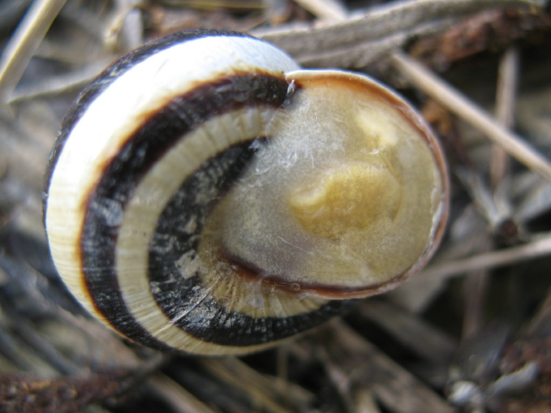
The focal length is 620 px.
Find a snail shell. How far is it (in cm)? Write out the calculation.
Pixel: (237, 193)
Edges: (45, 204), (447, 184)
Apparent span = √((447 − 45)² + (204 − 184)²) = 402 px
True span ≈ 2.1 cm
Distance = focal length × true span / apparent span = 620 × 2.1 / 402 = 3.2 cm
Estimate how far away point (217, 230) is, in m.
0.033
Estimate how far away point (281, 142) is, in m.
0.033
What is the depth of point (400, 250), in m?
0.035
